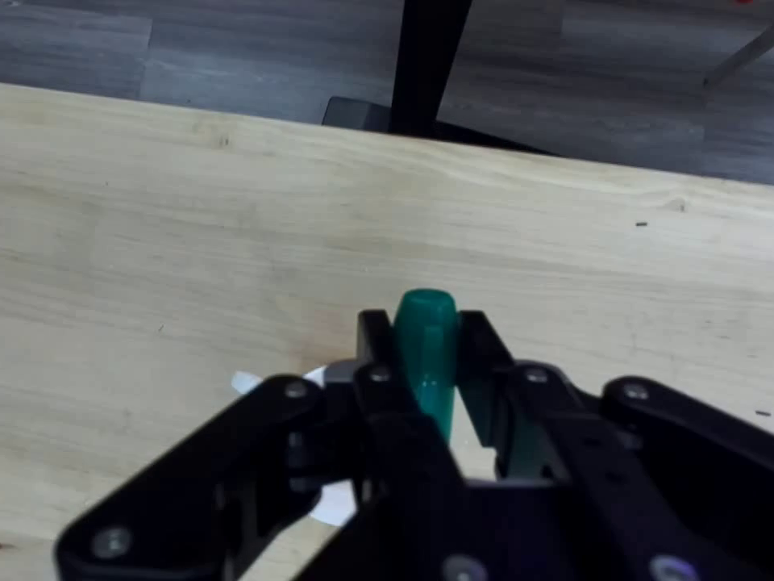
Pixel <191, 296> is 0cm above the tabletop.
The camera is 36cm above the tabletop.
